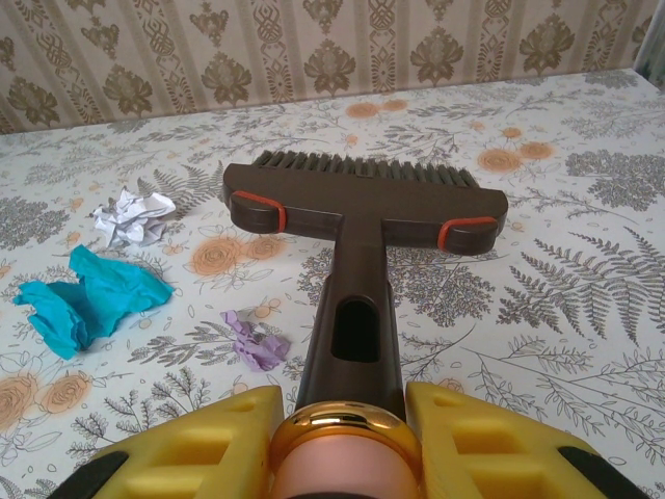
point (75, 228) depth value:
15.4 inches
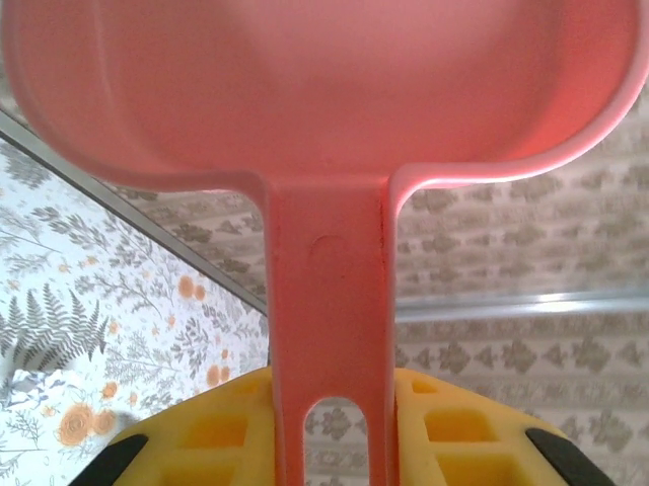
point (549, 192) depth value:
21.3 inches
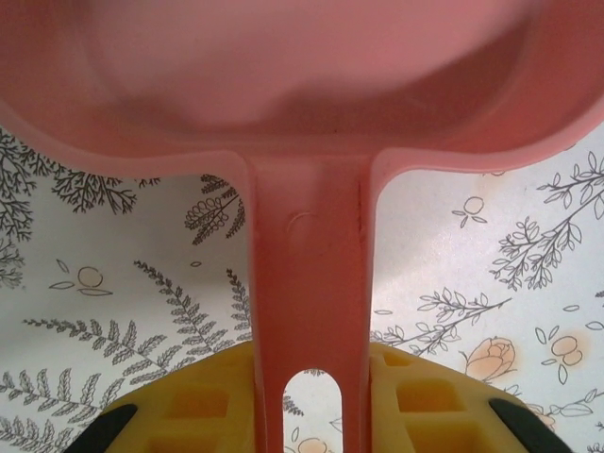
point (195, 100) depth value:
3.9 inches
